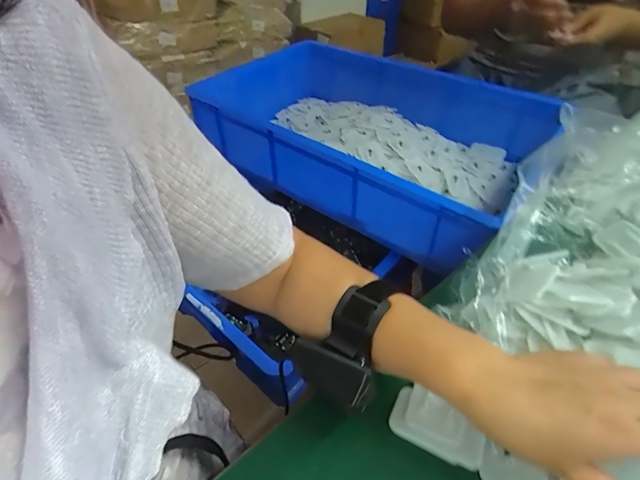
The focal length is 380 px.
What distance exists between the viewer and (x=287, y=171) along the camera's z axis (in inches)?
26.52

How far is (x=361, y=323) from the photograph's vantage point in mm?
278

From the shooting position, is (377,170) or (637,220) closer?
(637,220)

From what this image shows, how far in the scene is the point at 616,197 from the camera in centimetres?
44.5

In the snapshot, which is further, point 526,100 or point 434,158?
point 434,158

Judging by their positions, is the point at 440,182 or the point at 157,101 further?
the point at 440,182

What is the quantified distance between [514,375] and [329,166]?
0.425 metres

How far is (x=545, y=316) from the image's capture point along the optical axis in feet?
1.092

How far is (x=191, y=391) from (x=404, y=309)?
154 mm

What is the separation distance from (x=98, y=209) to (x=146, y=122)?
55 mm

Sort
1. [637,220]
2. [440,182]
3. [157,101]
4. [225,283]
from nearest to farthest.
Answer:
[157,101], [225,283], [637,220], [440,182]

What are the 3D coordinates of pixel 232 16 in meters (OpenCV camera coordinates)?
(-0.380, -0.964, 1.645)

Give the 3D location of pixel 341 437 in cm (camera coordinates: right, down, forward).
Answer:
(1.6, 15.1, 29.2)

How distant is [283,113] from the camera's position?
892mm

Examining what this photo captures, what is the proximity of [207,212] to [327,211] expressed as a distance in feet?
1.445

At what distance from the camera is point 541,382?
0.235 m

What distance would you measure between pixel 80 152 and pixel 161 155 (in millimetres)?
45

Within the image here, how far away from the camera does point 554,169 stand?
0.434 m

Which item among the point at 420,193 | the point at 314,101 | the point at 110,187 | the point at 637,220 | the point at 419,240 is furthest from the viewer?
the point at 314,101

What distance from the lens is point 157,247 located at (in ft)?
0.716

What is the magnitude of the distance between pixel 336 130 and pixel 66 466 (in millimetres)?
744

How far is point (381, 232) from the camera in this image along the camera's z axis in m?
0.618

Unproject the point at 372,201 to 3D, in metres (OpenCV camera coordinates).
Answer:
(0.080, -0.059, 0.582)
